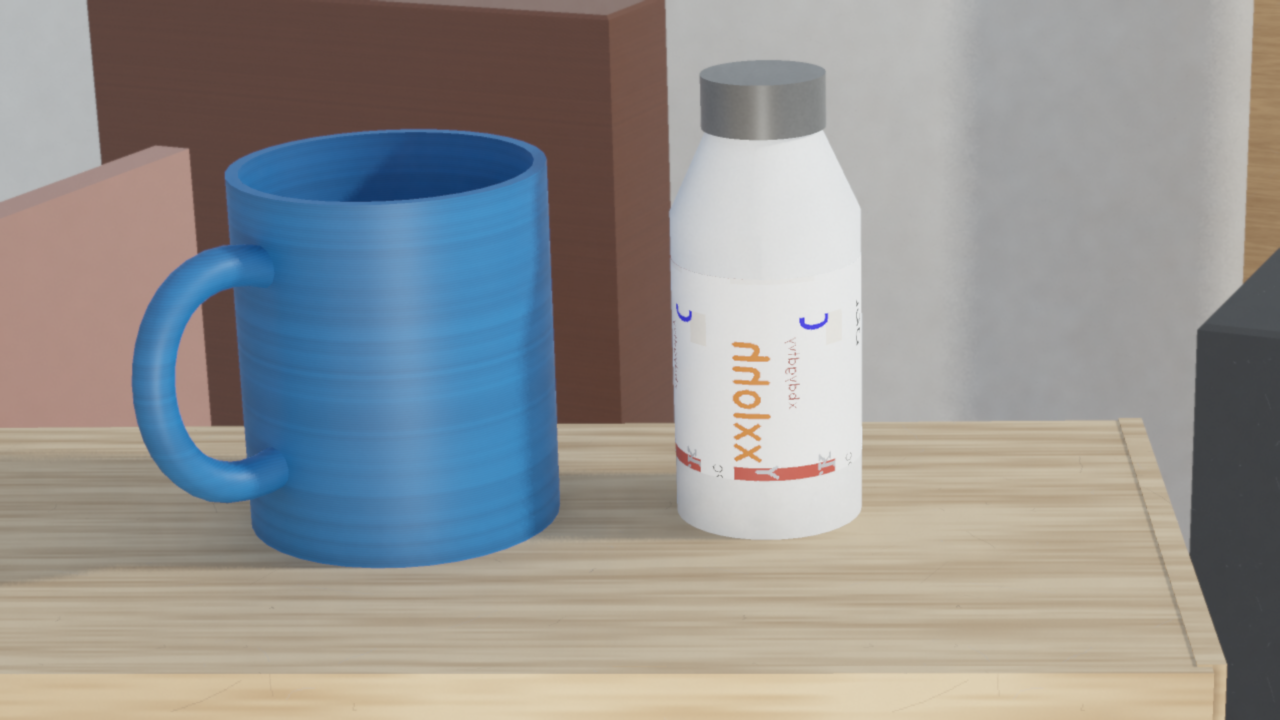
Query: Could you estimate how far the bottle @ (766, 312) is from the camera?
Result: 64.3 cm.
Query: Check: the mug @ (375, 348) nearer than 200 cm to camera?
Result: Yes.
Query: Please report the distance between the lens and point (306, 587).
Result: 64.0 cm.
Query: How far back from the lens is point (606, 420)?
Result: 269.6 cm.
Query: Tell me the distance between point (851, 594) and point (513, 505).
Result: 8.7 cm.
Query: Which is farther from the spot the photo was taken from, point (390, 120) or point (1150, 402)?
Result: Point (1150, 402).
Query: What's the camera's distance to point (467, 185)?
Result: 69.4 cm.
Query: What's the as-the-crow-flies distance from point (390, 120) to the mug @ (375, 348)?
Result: 209.8 cm.
